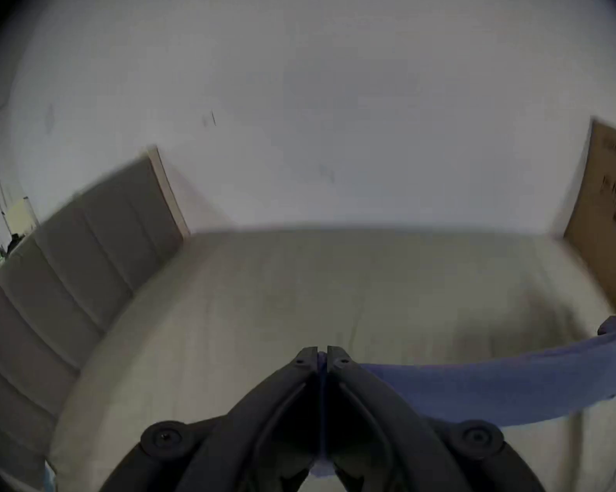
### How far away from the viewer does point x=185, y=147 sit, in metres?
Roughly 0.62 meters.

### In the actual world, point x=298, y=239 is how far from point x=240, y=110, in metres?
It comes to 0.40 meters.

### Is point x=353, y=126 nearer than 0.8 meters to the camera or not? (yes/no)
yes

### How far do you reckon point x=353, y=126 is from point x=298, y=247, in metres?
Roughly 0.34 meters.

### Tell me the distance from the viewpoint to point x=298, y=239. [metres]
It's about 0.59 meters away.

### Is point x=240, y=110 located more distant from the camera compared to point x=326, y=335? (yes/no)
yes

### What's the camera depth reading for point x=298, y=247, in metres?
Point x=298, y=247 sits about 0.56 meters away.

